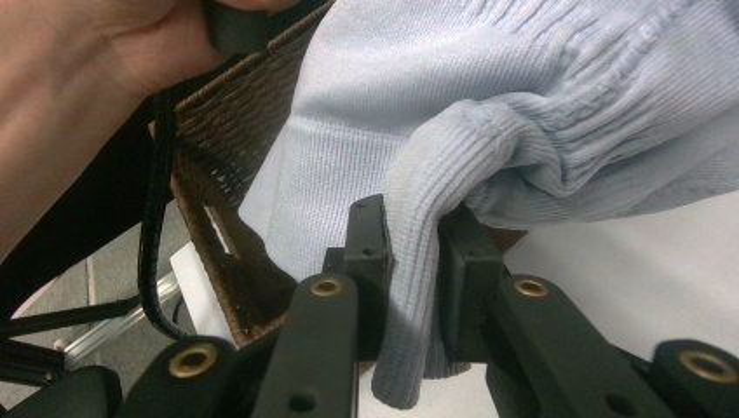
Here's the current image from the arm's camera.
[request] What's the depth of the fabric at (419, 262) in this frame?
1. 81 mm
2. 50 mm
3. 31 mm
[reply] 1
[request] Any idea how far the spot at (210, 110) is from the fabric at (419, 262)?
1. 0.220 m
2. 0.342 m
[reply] 2
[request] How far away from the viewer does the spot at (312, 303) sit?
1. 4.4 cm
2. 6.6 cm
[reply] 2
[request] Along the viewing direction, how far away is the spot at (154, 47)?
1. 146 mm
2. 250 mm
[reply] 1
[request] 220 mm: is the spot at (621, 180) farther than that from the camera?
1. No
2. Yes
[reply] 1
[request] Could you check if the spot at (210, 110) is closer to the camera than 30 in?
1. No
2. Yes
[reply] 2
